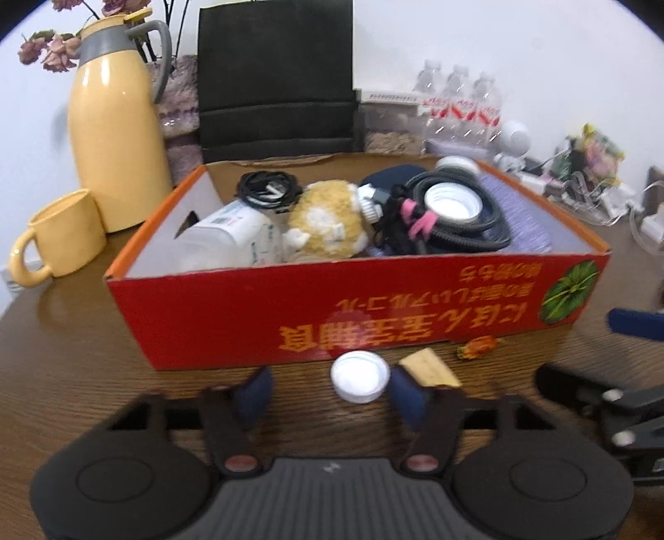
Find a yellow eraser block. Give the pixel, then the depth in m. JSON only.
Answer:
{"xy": [430, 368], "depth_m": 0.160}

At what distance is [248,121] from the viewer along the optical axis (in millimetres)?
422

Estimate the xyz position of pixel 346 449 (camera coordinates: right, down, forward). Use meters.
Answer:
(0.006, 0.072, 0.136)

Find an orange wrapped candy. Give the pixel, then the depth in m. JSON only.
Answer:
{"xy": [477, 347], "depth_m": 0.171}

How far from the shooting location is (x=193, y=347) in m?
0.16

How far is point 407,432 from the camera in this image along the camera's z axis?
14.3 cm

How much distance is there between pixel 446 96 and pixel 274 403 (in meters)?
0.60

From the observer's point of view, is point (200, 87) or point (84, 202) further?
point (200, 87)

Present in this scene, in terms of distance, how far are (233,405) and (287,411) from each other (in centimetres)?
7.0

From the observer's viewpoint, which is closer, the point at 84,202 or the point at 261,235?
the point at 261,235

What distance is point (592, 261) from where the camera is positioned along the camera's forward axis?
15.6cm

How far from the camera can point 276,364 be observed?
17.5cm

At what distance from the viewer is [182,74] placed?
0.35 m

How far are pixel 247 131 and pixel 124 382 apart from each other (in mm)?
424

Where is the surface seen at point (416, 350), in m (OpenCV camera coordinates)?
(0.051, 0.031, 0.183)

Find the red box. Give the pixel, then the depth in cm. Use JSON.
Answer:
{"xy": [340, 303], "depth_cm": 14.8}

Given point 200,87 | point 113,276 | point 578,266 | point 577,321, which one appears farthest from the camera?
point 200,87

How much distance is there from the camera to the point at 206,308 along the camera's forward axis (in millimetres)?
139

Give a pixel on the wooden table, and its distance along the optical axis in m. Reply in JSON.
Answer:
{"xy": [83, 353], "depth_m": 0.175}

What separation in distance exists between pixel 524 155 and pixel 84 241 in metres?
0.85

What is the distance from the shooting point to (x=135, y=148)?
0.982 ft
